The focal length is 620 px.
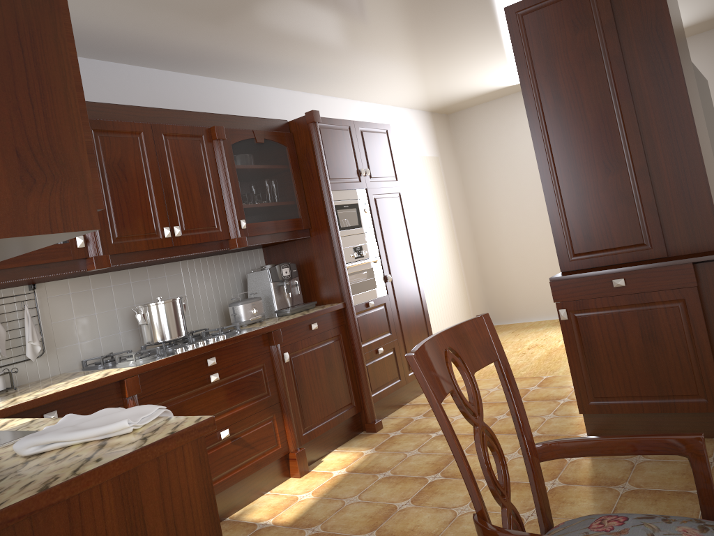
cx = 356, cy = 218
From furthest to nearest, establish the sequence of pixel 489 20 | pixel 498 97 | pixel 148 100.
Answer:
pixel 498 97 → pixel 489 20 → pixel 148 100

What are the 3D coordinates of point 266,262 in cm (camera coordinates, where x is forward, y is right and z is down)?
(421, -62, 30)

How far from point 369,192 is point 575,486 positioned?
240 cm

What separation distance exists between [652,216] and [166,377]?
92.5 inches

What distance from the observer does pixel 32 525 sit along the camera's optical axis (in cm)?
103

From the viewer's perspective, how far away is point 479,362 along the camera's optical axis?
44.8 inches

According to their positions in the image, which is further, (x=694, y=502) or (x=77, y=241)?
(x=77, y=241)

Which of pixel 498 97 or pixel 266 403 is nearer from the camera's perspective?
pixel 266 403

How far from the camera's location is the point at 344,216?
410 cm

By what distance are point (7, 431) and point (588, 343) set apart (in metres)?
2.40

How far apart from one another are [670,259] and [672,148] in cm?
52

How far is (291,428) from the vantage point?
3.28 m

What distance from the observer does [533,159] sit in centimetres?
658

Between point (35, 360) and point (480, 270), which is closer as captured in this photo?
point (35, 360)

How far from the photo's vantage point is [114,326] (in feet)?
10.6

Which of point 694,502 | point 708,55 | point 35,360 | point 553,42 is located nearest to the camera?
point 694,502

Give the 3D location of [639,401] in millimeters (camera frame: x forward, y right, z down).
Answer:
(2814, 1291, 835)

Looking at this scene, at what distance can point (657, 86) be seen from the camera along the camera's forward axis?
285 cm

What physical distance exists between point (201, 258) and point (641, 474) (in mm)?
2588

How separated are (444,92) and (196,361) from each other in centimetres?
393

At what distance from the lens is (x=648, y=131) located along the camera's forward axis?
9.46 ft

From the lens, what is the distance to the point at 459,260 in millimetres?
6614

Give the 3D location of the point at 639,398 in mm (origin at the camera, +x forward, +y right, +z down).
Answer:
(2815, 1291, 819)
